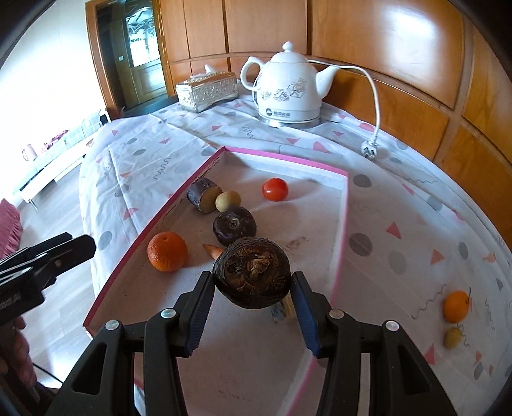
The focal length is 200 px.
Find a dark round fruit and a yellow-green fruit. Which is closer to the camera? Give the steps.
Dark round fruit: pixel (251, 272), depth: about 10.9 cm
Yellow-green fruit: pixel (230, 198), depth: about 21.0 cm
Comparison: 10.9 < 21.0
Answer: dark round fruit
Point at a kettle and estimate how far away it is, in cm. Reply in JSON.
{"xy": [288, 88], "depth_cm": 31.0}
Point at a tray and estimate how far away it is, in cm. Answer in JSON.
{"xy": [251, 364], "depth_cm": 12.6}
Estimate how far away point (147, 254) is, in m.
0.189
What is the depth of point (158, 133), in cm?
42.0
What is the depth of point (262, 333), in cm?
14.3
